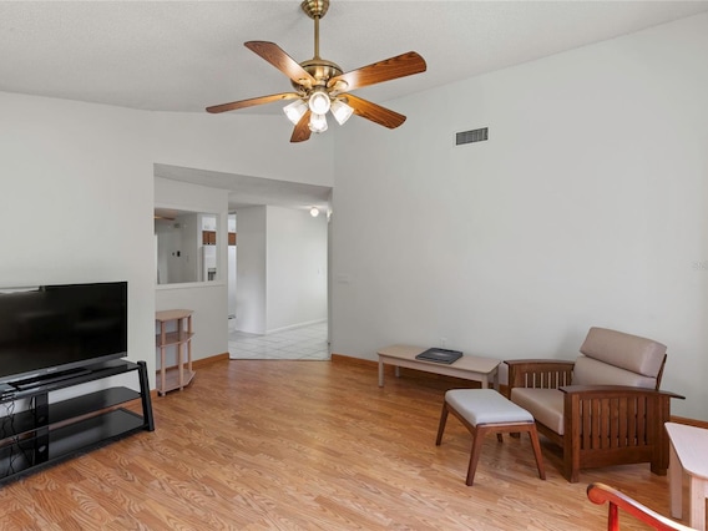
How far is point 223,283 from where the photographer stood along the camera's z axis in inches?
207

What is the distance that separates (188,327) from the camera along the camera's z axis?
4248mm

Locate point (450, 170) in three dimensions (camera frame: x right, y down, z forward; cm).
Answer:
(106, -105, 432)

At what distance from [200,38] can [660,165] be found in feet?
12.1

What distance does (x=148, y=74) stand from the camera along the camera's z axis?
9.33ft

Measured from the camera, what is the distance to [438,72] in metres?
3.82

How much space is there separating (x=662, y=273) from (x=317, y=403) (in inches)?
126

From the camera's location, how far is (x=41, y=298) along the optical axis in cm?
266

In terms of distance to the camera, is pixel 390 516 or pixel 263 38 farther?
pixel 263 38

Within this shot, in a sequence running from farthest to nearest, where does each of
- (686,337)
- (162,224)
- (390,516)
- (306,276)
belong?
(306,276) → (162,224) → (686,337) → (390,516)

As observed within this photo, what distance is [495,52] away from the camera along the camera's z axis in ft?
11.4

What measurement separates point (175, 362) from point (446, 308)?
3.31 m

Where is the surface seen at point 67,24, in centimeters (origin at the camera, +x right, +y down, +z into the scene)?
(-160, -135, 209)

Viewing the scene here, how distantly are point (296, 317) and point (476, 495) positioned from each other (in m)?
5.76

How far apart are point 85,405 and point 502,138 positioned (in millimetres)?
4461

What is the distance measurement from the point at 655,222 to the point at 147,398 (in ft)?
14.5

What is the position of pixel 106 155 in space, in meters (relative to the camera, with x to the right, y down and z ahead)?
(-2.20, -0.98, 3.34)

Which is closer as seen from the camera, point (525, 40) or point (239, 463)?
point (239, 463)

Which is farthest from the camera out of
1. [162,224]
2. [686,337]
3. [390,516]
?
[162,224]

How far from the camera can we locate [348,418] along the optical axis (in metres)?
3.44

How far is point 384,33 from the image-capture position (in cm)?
275

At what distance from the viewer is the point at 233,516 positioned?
211cm

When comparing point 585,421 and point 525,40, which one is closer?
point 585,421
